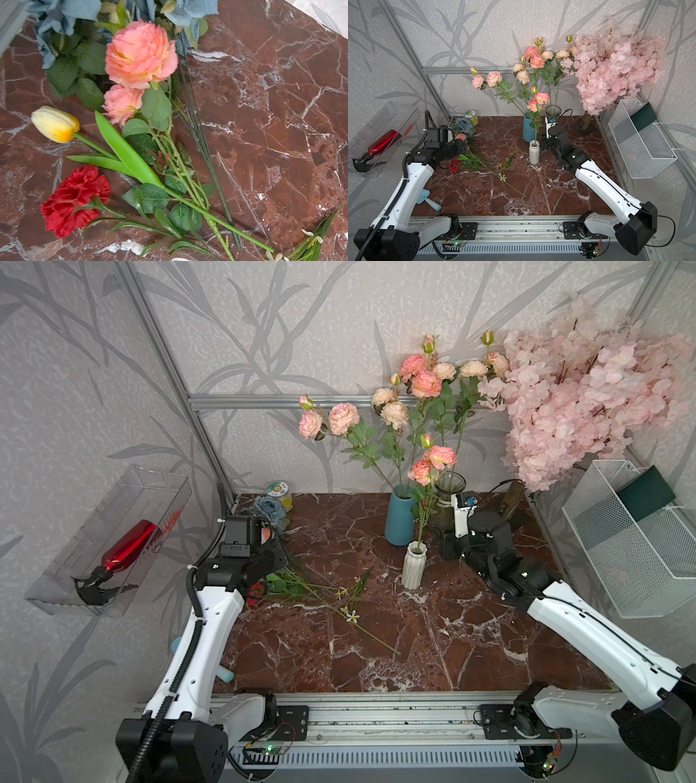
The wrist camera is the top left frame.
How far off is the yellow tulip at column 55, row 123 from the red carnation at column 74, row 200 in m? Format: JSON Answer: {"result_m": 0.090}
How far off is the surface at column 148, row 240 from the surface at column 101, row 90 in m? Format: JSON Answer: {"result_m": 0.193}
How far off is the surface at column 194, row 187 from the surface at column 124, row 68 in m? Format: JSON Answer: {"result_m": 0.152}
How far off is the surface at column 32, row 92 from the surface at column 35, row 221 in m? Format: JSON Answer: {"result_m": 0.146}
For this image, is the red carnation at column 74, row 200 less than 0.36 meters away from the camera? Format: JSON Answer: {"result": true}
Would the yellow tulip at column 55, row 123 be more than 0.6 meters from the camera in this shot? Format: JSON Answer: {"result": false}
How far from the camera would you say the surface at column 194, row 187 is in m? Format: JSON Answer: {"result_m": 0.299}
